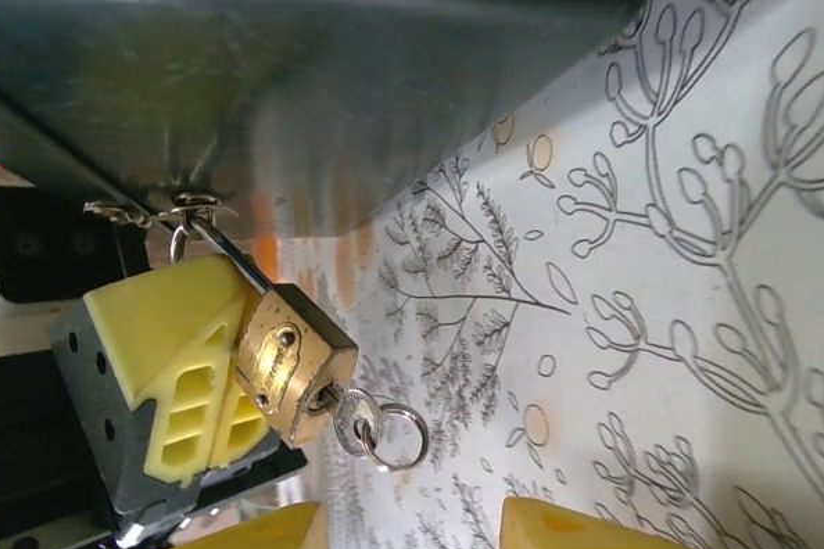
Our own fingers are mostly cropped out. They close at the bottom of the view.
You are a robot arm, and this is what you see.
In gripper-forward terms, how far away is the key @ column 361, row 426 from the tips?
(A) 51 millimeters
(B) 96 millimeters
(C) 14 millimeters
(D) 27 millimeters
(D)
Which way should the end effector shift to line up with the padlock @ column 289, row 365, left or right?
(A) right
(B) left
(B)
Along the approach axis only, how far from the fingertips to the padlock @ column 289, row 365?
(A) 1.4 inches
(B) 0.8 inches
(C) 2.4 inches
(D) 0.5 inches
(A)
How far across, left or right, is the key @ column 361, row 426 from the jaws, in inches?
0.4 inches to the left
